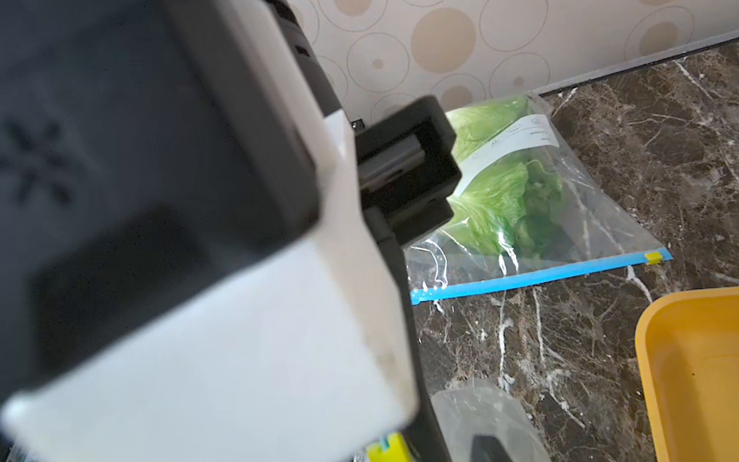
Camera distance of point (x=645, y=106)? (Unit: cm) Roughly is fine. 57 cm
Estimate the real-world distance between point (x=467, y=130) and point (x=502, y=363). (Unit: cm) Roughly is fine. 27 cm
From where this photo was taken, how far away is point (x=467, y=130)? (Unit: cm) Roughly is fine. 54 cm
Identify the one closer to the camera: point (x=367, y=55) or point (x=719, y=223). point (x=719, y=223)
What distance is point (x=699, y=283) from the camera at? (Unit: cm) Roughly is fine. 43 cm
